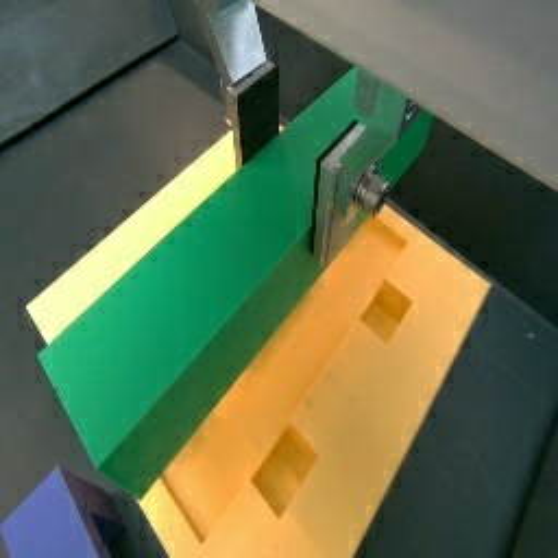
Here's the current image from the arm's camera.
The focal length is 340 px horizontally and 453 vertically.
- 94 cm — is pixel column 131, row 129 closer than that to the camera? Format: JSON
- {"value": true}
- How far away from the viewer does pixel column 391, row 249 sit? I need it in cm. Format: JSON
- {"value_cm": 26}
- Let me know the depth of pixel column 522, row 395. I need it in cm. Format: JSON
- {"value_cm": 26}
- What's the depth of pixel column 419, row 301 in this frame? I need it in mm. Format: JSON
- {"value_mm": 230}
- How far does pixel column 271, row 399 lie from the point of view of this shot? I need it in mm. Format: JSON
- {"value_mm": 214}
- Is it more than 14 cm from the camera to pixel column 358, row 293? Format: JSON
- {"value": true}
